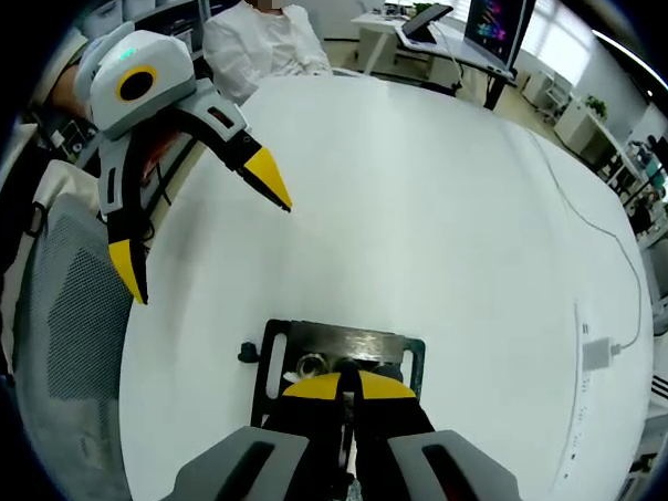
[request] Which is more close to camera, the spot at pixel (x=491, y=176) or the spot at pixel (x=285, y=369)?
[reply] spot at pixel (x=285, y=369)
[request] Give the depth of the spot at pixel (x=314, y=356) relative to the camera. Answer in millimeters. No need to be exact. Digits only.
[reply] 138
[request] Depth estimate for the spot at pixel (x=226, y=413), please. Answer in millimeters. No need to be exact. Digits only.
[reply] 154
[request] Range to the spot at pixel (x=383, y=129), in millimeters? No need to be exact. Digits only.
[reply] 315
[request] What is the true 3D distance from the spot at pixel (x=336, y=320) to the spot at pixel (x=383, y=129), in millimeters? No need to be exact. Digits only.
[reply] 279
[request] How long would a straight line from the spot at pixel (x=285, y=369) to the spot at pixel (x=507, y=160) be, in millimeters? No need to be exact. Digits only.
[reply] 443
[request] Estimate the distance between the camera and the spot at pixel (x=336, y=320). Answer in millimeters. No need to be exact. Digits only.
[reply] 195
